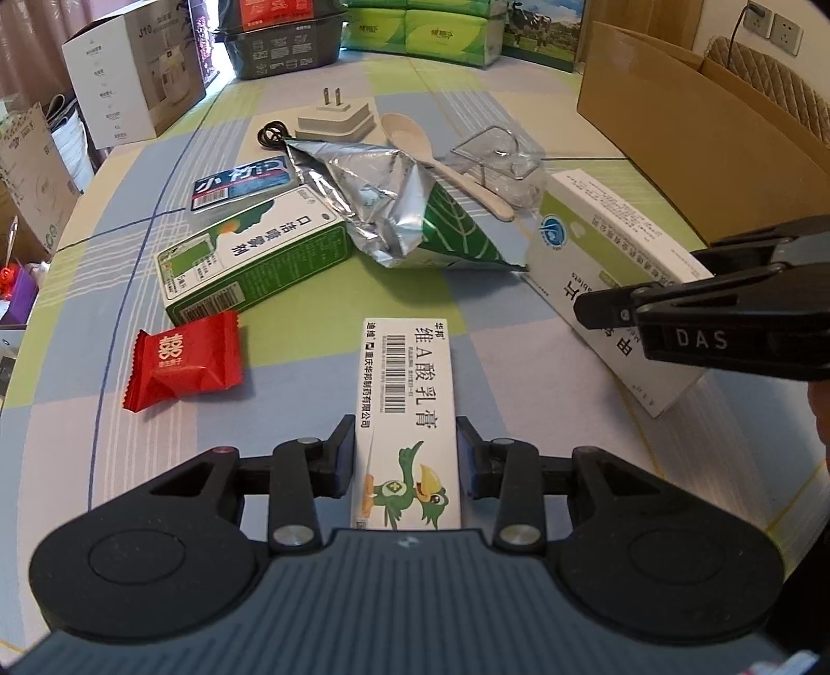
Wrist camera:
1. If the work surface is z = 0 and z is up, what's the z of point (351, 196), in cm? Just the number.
3
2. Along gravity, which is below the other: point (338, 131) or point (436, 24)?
point (338, 131)
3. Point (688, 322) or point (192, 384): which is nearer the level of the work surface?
point (192, 384)
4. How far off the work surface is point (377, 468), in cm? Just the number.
3
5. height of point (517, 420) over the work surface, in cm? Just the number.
0
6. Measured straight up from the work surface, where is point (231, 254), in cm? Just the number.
3
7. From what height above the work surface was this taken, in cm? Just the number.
17
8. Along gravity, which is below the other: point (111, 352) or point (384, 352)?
point (111, 352)
